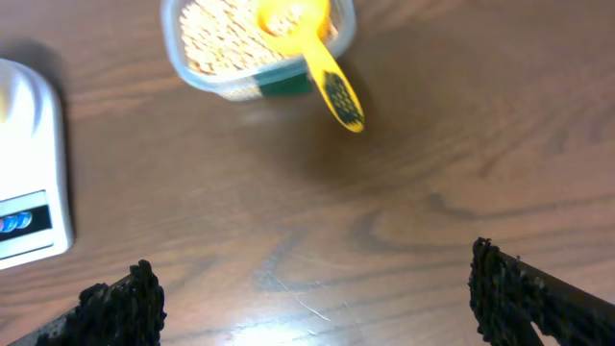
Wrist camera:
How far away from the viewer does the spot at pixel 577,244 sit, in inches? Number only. 10.6
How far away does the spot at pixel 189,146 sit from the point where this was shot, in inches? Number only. 12.5
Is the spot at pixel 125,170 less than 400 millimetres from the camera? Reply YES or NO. YES
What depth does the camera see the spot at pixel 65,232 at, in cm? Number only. 29.1
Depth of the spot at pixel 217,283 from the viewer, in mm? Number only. 285
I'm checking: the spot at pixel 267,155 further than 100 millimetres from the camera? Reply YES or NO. YES
